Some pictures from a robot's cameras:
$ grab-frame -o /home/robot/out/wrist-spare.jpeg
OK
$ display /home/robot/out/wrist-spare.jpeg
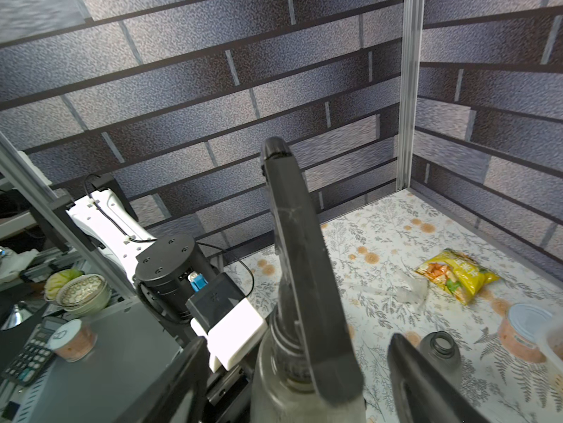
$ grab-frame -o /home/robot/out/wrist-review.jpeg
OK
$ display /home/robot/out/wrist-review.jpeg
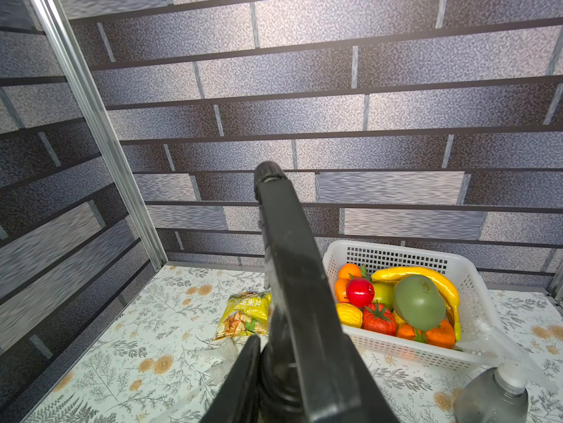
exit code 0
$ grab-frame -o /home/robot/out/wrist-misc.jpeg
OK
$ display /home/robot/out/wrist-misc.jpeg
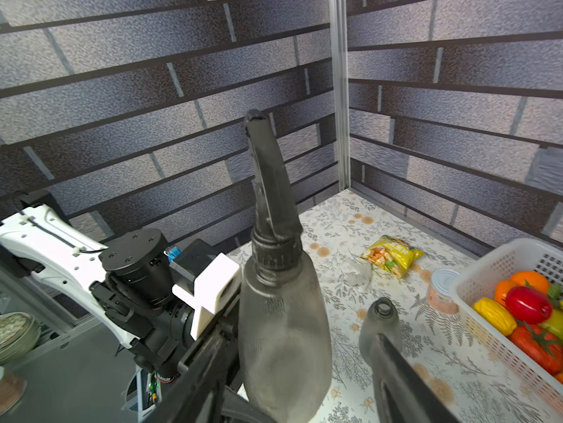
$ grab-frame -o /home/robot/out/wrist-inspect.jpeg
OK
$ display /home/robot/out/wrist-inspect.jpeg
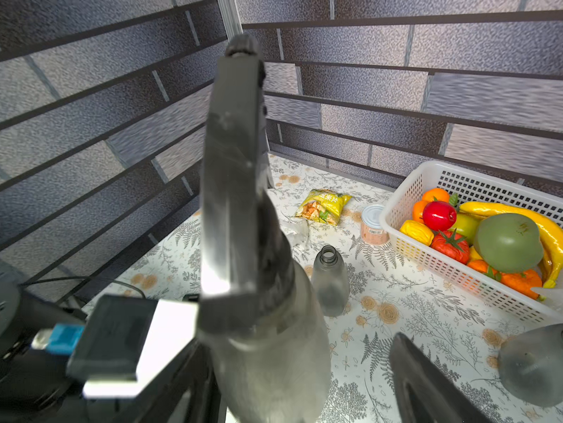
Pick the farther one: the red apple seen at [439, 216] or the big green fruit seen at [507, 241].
The red apple is further away.
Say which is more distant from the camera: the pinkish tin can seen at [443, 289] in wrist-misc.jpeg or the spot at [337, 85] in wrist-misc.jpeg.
The farther one is the spot at [337, 85] in wrist-misc.jpeg.
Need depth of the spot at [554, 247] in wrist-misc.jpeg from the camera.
Roughly 0.477 m.
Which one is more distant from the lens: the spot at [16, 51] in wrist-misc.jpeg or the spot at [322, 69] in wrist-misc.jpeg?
The spot at [322, 69] in wrist-misc.jpeg is further.
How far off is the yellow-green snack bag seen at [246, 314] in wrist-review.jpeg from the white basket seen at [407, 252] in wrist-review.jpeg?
Estimated: 0.438 m.
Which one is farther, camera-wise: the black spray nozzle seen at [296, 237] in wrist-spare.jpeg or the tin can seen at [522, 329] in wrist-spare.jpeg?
It would be the tin can.
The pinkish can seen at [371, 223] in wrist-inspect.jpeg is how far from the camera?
Depth: 0.542 m.
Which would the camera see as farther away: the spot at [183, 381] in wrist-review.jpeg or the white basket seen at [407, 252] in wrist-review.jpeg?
The white basket seen at [407, 252] in wrist-review.jpeg, by depth.
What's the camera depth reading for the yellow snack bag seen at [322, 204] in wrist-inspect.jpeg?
Maybe 0.637 m.
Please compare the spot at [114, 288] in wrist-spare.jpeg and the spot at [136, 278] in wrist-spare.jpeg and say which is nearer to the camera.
The spot at [136, 278] in wrist-spare.jpeg sits closer.
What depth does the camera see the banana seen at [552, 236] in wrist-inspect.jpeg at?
It's 0.395 m away.
